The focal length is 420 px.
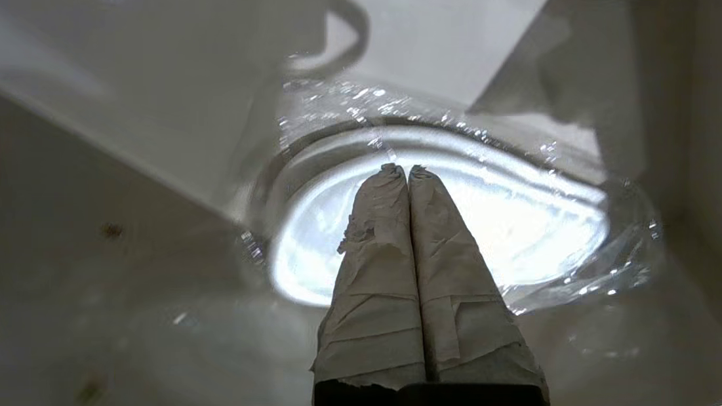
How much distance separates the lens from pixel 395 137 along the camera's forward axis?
219mm

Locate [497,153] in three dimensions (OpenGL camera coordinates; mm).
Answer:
(79, 29, -243)

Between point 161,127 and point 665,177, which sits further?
point 665,177

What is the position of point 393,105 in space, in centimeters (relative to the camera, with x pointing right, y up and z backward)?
(1.7, 5.0, -21.6)

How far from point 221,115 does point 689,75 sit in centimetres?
28.1

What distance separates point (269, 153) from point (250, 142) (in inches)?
0.44

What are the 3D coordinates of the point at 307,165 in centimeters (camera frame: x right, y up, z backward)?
(-2.7, 1.9, -21.5)

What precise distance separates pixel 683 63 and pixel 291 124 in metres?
0.24

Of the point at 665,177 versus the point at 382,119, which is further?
the point at 665,177

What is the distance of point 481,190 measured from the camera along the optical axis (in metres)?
0.24

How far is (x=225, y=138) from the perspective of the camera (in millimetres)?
206

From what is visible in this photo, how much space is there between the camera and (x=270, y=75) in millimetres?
192

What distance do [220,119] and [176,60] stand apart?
3.2 centimetres

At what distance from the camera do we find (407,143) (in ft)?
0.72

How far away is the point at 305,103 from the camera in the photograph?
0.20 m

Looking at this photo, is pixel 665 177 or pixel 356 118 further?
pixel 665 177

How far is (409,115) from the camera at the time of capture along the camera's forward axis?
22.2 cm

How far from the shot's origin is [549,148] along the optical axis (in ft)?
0.87

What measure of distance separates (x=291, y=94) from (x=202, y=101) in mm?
40

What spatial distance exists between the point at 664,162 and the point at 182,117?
0.33 metres

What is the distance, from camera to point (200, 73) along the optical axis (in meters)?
0.18
